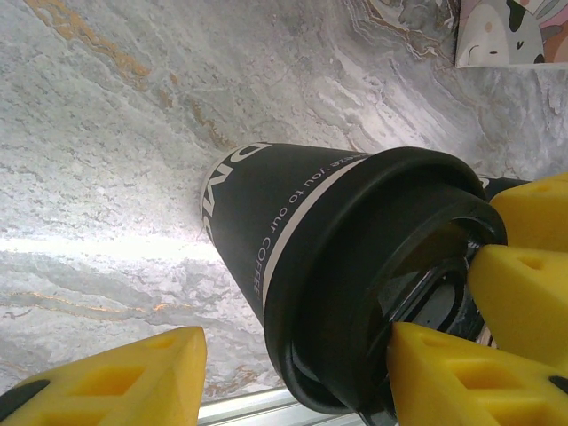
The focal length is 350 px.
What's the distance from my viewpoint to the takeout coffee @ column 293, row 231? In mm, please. 91 mm
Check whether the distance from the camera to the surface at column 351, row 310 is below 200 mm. yes
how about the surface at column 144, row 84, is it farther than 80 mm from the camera yes
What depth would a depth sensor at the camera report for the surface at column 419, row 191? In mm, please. 91 mm
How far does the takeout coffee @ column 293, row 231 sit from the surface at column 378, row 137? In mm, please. 162 mm
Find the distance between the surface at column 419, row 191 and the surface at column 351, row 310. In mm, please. 36 mm
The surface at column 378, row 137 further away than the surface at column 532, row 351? yes
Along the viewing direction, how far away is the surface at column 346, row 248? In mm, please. 85 mm
